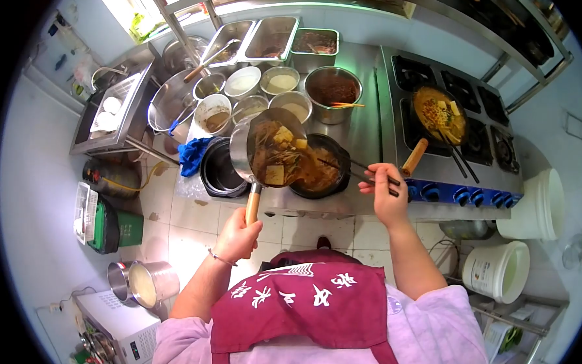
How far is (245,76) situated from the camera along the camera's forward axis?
2.291ft

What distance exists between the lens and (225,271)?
326mm

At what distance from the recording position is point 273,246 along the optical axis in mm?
1413

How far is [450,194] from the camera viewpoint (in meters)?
0.50

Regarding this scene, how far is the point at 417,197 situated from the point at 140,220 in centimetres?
229.3

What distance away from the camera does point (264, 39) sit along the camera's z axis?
70.2 centimetres

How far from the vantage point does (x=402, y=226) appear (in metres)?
0.30

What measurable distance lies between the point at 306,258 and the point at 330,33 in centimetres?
85.3

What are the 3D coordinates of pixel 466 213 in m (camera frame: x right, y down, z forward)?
(0.748, 0.129, 0.609)

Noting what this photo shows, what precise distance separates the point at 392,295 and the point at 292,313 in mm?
138

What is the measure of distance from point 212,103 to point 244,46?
0.26 metres

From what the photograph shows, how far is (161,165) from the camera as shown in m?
1.71

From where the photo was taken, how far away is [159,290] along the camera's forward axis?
115.3cm

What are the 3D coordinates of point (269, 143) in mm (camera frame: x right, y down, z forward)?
(-55, -96, 502)

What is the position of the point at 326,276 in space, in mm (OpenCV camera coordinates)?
(48, 132, 256)

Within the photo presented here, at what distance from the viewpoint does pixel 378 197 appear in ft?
1.02

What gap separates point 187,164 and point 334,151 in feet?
1.69
